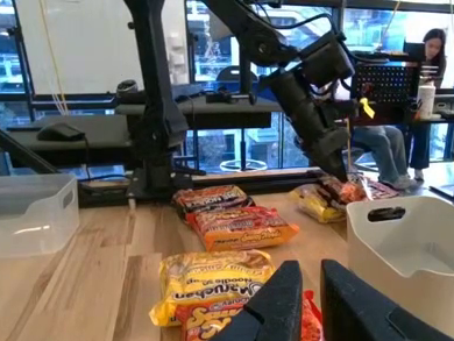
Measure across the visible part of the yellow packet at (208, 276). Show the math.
Physical size ≈ 12.3 cm
Edge pixels: (163, 294), (268, 254)
Size in the image = √((268 - 163)² + (294 - 254)²) = 112 px
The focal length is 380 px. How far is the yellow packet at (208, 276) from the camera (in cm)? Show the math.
Distance from the camera = focal length × physical size / size in the image = 380 × 12.3 / 112 = 41.7 cm
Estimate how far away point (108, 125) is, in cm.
118.0
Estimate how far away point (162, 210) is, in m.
0.690
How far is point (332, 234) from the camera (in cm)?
59.4
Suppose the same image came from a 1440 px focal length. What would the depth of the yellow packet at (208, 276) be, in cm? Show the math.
Distance from the camera = focal length × physical size / size in the image = 1440 × 12.3 / 112 = 158.1 cm
